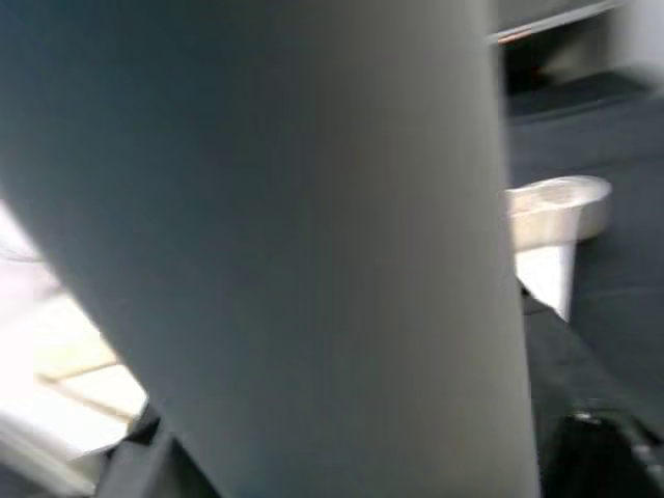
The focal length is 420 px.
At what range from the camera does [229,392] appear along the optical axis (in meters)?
0.045

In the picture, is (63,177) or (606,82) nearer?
(63,177)

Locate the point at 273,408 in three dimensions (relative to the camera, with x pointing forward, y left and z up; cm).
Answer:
(4.6, 0.6, -1.8)

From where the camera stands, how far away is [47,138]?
34 mm

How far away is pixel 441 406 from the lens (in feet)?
0.154

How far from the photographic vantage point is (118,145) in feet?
0.109

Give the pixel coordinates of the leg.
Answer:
(292, 249)

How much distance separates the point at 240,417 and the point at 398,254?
26 millimetres

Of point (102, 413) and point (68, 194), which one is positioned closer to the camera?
point (68, 194)

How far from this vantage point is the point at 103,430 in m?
0.287

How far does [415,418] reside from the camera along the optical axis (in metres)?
0.047

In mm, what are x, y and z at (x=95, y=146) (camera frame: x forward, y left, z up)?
(34, 19, 8)

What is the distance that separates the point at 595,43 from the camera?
0.742 metres

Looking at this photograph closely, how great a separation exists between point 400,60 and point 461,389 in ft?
0.115

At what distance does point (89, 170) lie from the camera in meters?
0.034

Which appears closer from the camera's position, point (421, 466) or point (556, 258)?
point (421, 466)

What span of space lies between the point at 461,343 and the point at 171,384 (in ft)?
0.105
